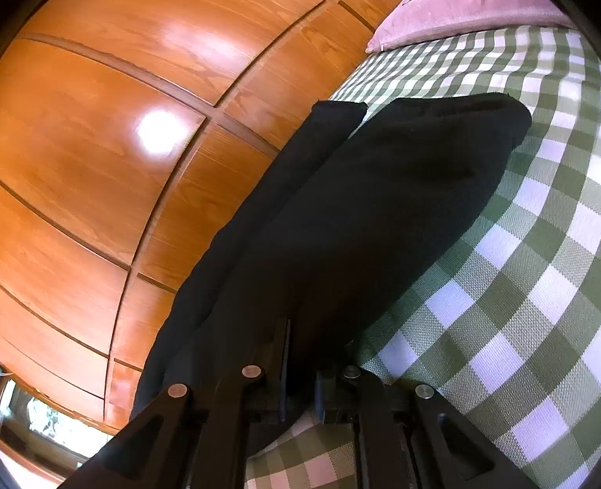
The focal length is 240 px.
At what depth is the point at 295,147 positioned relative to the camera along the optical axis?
275 millimetres

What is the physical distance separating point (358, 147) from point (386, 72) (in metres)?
0.190

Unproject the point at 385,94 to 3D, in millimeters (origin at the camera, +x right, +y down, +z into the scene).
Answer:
(95, -171, 218)

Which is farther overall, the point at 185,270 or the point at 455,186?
the point at 185,270

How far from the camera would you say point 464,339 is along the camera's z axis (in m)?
0.061

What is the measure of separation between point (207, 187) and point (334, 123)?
307mm

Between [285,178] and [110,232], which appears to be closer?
[285,178]

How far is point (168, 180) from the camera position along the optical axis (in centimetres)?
41.5

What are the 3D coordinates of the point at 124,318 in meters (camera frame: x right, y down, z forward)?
(-0.492, 0.197, 0.507)

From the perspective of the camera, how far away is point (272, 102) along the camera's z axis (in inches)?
16.04

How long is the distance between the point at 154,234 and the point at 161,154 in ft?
0.562

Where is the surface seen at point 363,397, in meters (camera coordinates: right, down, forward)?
(0.020, 0.047, 0.061)

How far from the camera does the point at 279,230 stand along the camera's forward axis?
195 millimetres

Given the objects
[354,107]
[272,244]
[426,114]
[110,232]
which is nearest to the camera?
[426,114]

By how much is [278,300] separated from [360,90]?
30.1 centimetres

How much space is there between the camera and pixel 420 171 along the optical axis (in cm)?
10.9

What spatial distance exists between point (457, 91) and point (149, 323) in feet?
2.469

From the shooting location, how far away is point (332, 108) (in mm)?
251

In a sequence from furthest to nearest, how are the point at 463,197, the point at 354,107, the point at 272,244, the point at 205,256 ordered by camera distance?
the point at 205,256, the point at 354,107, the point at 272,244, the point at 463,197

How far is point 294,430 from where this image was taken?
0.094 m

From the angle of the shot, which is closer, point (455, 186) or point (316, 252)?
point (455, 186)

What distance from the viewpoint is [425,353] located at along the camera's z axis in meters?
0.070

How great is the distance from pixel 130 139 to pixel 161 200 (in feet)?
0.490
